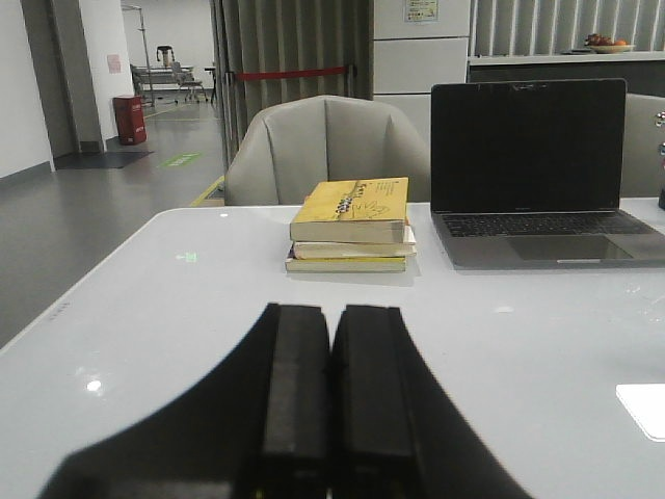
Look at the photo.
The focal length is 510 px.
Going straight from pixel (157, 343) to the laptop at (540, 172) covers 0.61 m.
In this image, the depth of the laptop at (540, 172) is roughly 0.80 m.
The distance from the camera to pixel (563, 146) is 0.80 m.
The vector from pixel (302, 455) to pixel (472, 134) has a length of 0.78 m.
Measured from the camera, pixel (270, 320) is 0.10 m away.
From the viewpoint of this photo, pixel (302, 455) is 0.07 m away.
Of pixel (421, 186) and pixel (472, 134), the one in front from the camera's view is pixel (472, 134).
